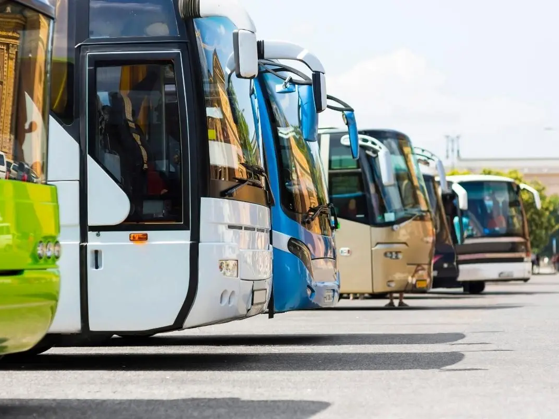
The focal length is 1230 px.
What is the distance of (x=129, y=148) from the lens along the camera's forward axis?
989 centimetres

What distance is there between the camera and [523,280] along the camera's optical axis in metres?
32.0

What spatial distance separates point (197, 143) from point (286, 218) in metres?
3.60

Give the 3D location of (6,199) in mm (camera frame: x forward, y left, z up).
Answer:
(6688, 1488, 53)

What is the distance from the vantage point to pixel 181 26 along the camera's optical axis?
9875mm

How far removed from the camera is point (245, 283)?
10.2 m

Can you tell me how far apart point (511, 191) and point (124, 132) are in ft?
81.3

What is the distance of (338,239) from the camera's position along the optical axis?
2137 cm

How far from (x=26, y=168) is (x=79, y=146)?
2.81m

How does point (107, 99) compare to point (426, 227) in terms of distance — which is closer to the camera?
point (107, 99)

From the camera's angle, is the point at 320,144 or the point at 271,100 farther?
the point at 320,144

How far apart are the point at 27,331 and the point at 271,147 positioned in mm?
7220

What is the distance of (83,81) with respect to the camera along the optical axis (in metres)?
10.0

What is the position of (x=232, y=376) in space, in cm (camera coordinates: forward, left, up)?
(956, 36, -130)

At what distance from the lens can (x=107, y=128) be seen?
994 centimetres

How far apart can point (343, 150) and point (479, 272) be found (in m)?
10.8

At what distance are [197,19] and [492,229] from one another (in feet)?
76.5

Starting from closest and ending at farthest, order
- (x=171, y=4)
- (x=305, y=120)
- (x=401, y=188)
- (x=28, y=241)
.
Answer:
(x=28, y=241) < (x=171, y=4) < (x=305, y=120) < (x=401, y=188)

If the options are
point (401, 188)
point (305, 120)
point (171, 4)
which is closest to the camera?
point (171, 4)

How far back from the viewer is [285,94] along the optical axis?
1422cm

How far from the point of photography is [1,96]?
274 inches

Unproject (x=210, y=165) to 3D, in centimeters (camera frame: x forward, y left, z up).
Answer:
(986, 55, 35)

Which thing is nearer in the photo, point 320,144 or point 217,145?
point 217,145
